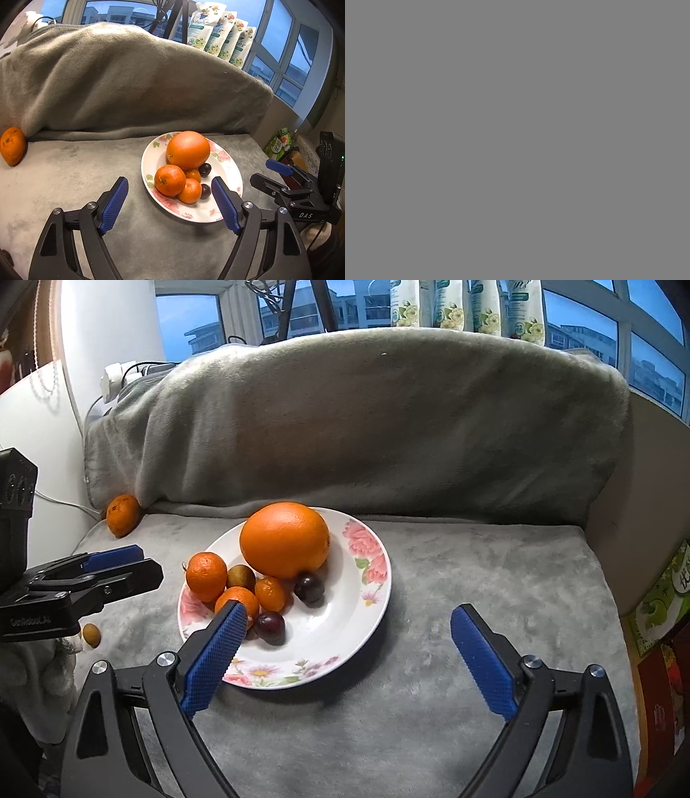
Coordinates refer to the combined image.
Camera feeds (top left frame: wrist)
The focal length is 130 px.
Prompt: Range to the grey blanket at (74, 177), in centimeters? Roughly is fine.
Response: 16 cm.

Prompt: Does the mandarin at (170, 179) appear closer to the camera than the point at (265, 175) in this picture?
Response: Yes.

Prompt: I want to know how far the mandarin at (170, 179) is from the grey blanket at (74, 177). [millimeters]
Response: 147 mm.

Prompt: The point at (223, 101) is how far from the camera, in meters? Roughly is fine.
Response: 0.29 m.

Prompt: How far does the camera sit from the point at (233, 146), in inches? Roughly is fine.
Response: 13 in.

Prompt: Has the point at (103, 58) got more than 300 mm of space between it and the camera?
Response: No.

